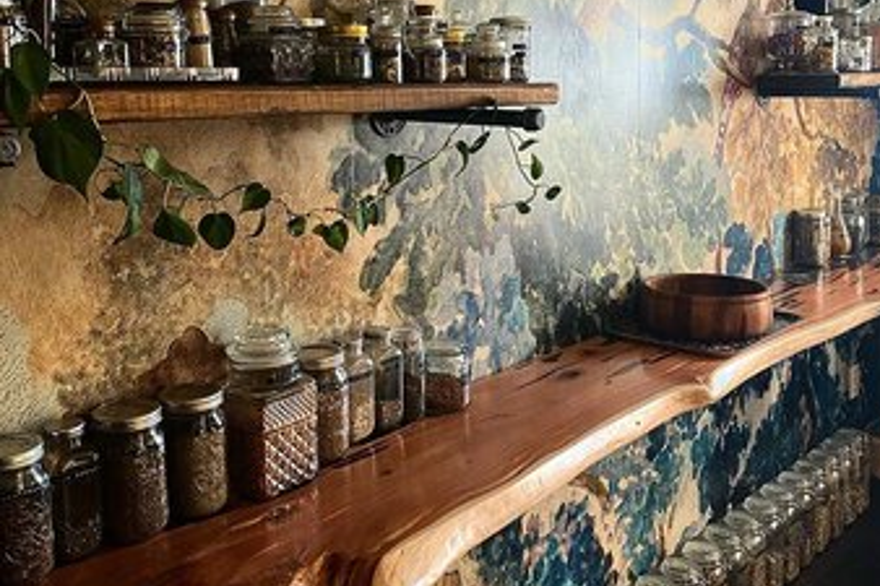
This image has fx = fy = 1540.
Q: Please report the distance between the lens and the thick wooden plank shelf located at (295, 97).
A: 1.85 m
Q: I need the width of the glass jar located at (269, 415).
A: 0.11 m
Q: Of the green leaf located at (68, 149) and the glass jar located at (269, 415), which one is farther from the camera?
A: The glass jar
